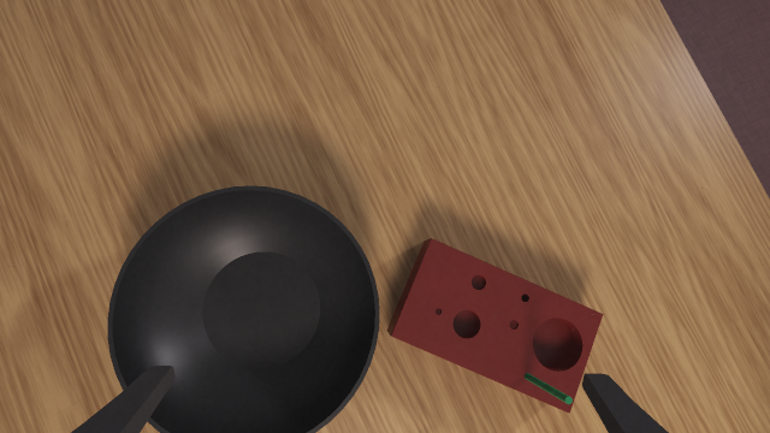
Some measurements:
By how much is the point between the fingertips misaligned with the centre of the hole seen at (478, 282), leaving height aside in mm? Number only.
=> 94
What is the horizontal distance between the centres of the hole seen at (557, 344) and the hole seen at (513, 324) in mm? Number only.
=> 37
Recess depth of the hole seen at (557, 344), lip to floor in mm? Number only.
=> 17
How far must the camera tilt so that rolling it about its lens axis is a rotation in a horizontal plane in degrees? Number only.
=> 9
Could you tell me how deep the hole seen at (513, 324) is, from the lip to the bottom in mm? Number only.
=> 3
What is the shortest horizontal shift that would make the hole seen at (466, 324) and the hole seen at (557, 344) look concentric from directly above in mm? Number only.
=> 72
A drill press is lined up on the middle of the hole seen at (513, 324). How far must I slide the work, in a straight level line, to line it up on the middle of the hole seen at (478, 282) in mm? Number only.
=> 41
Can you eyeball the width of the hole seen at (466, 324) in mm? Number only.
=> 21
